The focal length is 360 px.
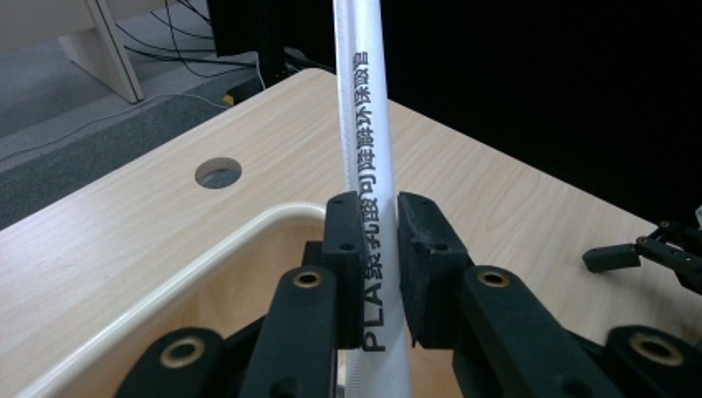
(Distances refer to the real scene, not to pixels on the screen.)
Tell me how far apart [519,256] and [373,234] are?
0.972 feet

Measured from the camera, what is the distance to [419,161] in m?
0.43

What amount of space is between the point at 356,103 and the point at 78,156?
155.6 centimetres

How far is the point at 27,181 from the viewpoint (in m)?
1.21

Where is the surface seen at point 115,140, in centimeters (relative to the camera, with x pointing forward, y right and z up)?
(138.1, -91.4, 22.9)

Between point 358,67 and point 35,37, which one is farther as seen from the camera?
point 35,37

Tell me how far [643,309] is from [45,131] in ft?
5.99

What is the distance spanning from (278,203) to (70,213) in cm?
19.9

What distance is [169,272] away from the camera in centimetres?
31.0

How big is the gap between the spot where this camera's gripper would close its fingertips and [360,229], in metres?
0.03

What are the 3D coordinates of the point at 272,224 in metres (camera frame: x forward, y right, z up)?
(0.172, -0.038, -0.012)

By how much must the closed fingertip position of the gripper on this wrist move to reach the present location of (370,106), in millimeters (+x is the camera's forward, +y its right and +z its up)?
(6, -3, 38)

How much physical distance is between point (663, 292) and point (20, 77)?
2.27 meters

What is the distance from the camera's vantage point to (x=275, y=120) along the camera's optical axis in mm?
462

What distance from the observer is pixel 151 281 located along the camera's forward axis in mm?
303

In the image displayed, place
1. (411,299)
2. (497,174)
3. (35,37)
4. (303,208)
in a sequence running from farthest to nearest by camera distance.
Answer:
(35,37) > (497,174) > (303,208) > (411,299)

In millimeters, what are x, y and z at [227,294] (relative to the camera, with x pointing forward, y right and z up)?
(172, -59, -45)

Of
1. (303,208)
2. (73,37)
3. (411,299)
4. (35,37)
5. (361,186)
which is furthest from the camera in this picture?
(73,37)

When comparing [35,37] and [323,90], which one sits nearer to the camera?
[323,90]

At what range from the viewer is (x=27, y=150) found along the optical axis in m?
1.30

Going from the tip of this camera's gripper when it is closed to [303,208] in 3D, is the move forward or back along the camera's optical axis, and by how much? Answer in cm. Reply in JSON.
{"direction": "forward", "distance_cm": 6.1}

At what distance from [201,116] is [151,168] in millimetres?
1233

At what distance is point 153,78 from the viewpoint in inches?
64.92

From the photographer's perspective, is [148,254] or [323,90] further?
[323,90]

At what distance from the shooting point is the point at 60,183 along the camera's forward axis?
1218 mm

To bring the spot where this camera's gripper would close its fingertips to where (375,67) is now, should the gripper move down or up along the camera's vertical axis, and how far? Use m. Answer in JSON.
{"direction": "up", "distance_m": 0.054}

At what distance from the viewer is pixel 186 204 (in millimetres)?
362
